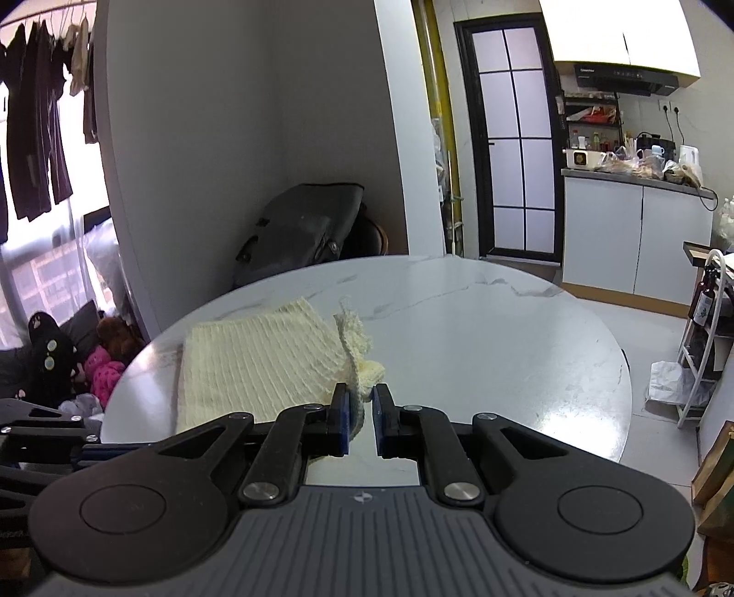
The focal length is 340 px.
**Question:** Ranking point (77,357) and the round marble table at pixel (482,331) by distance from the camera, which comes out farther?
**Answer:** Point (77,357)

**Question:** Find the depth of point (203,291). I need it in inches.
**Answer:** 39.2 inches

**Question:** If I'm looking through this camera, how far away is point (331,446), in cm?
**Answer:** 8.7 centimetres

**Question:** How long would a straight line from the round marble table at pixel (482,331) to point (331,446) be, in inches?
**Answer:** 11.4 inches

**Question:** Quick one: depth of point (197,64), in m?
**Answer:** 0.777 metres

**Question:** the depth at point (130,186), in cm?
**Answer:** 74.0 centimetres

